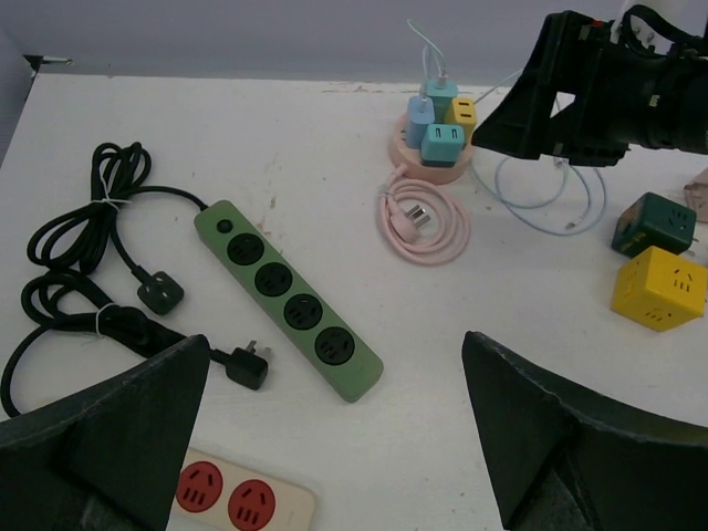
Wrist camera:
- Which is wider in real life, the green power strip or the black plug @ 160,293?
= green power strip
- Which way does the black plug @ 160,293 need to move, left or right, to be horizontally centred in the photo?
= right
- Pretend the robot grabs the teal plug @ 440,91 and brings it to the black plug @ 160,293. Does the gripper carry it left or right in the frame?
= left
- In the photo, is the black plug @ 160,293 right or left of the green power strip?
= left
